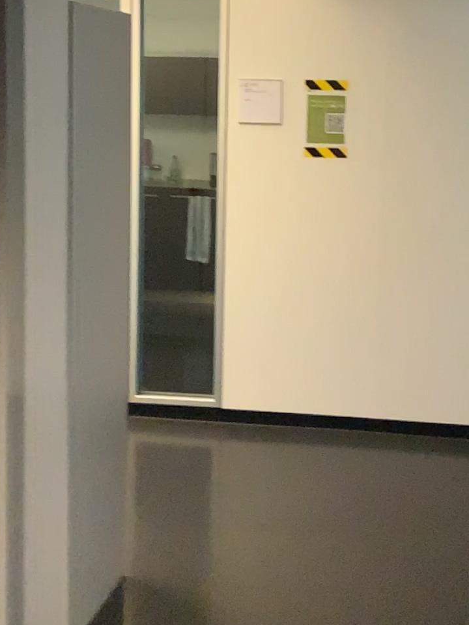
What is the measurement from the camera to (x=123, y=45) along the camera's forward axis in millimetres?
3166

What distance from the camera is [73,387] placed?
10.5ft

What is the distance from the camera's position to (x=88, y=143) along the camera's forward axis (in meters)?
3.12

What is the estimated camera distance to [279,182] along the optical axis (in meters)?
4.94

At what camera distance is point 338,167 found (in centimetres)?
487

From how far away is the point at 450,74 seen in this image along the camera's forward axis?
15.4 feet

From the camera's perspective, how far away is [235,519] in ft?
13.5

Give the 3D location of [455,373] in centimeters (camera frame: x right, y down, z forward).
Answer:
(105, 29, 494)

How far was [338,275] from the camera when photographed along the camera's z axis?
4979mm

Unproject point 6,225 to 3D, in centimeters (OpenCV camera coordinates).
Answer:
(-50, -19, 231)

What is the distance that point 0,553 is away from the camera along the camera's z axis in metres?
2.44

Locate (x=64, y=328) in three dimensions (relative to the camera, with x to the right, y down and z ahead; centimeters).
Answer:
(-49, 4, 307)

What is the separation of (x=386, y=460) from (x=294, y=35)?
6.57 ft
